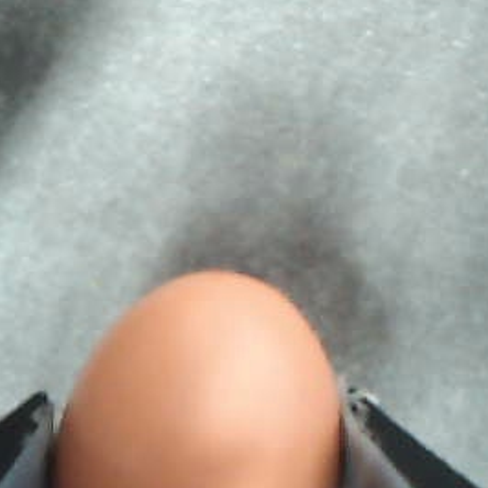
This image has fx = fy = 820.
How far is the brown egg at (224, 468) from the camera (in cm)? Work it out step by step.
True size ≈ 4.0 cm
Edges: (54, 468), (338, 468)
Apparent size = 338 - 54 = 284 px
Distance from the camera = focal length · true size / apparent size = 820 · 4.0 / 284 = 11.5 cm
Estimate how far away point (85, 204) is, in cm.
15.0
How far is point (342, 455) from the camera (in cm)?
12.1
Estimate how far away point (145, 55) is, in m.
0.150
